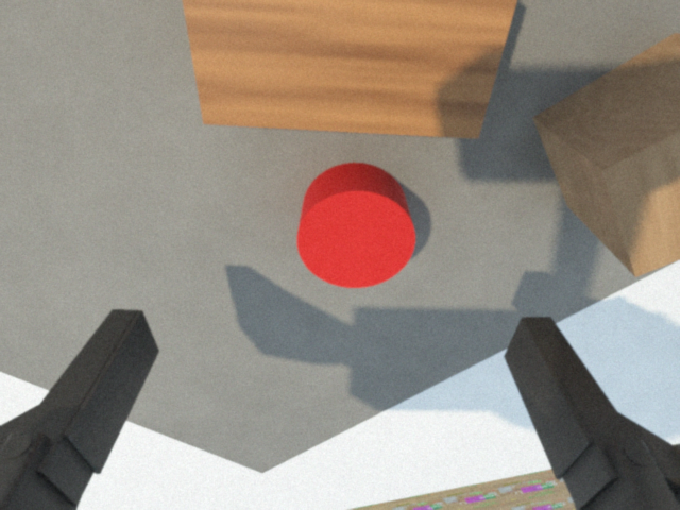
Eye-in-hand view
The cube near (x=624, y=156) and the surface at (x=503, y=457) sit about 23 cm from each other.
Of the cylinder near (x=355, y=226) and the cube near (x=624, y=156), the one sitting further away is the cylinder.
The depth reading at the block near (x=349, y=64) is 9 cm.
